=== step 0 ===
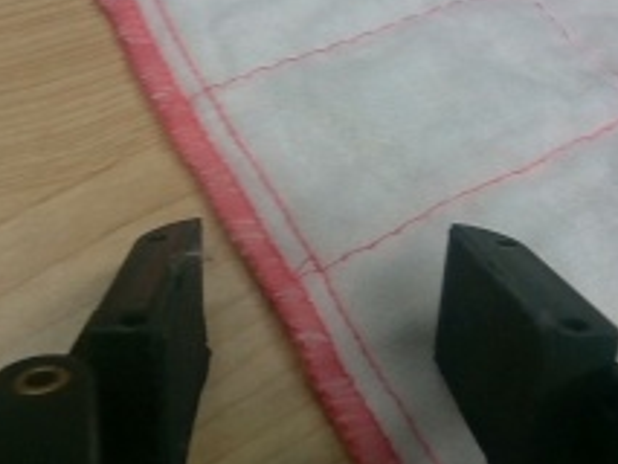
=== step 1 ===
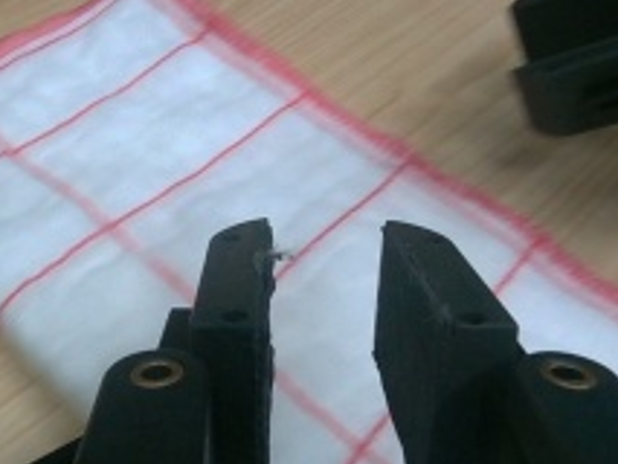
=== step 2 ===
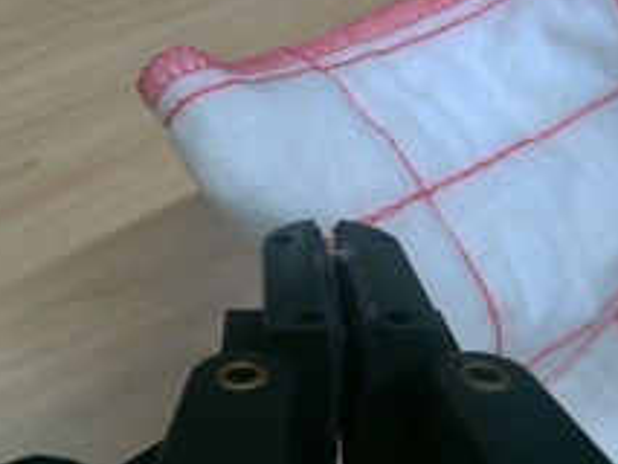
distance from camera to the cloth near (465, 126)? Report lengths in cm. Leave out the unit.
13.1
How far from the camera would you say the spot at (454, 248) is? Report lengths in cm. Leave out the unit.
11.2
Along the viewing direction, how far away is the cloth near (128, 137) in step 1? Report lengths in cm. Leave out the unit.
20.1
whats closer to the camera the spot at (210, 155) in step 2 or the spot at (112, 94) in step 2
spot at (210, 155) in step 2
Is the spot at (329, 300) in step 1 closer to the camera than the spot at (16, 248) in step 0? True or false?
False
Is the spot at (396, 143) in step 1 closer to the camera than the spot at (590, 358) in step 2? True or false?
False
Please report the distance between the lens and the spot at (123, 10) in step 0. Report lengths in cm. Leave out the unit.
14.6
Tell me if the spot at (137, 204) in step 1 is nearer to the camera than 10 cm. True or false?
False
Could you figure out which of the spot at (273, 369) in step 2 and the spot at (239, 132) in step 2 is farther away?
spot at (239, 132) in step 2
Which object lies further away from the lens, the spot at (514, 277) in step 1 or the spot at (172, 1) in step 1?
spot at (172, 1) in step 1
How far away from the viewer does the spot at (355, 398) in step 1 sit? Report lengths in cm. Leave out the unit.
15.8
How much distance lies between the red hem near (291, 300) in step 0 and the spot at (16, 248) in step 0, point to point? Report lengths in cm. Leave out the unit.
5.1
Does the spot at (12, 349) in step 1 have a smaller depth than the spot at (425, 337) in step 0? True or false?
False
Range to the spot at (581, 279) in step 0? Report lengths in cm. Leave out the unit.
12.2
